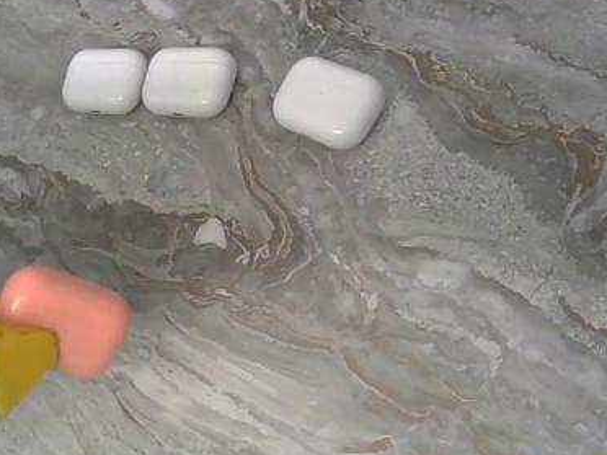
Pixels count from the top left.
Looking at this photo, is pixel (136, 341) farther from the camera than pixel (604, 268)? Yes or no? Yes
Which object has the greater depth, pixel (309, 315) or pixel (292, 57)? Pixel (292, 57)
Depth reading at pixel (142, 388), in centimetres? Roughly 35.1 centimeters
What distance is there between pixel (447, 323) and pixel (604, 268), in centimetres? Roughly 7.4 centimeters
